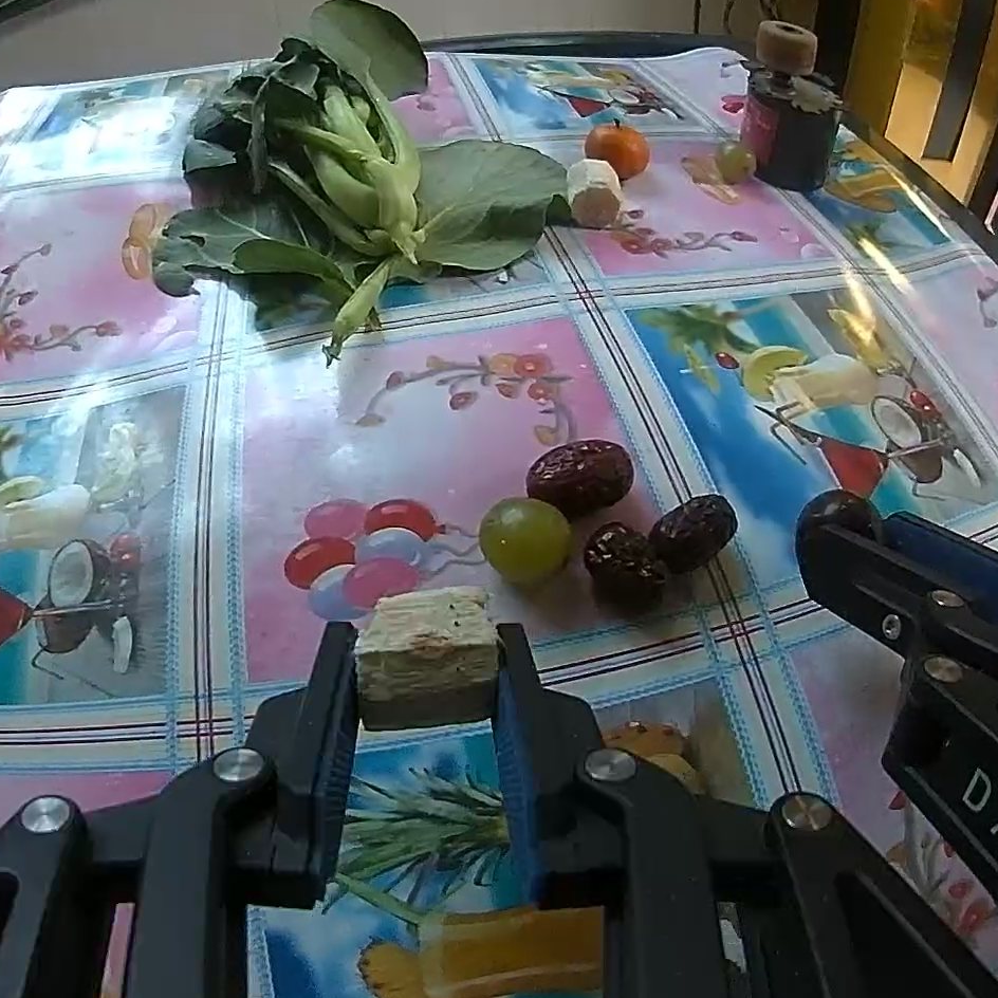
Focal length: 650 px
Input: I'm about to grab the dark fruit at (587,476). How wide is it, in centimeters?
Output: 1.9 centimetres
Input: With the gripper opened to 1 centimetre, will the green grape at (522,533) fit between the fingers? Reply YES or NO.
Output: NO
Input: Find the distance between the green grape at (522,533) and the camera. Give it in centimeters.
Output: 16.1 centimetres
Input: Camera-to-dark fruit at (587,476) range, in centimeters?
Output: 17.2 centimetres
